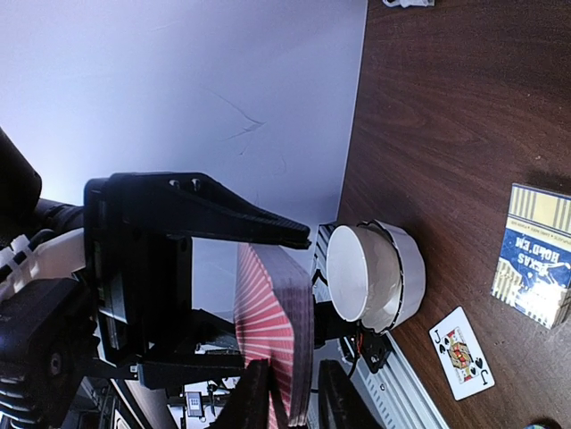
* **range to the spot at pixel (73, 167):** 46cm.
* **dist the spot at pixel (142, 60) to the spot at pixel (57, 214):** 37cm.
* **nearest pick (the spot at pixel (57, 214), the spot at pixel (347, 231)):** The spot at pixel (57, 214).
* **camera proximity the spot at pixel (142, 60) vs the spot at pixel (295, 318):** The spot at pixel (295, 318).
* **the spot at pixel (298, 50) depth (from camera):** 45cm.
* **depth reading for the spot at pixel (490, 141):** 22cm.
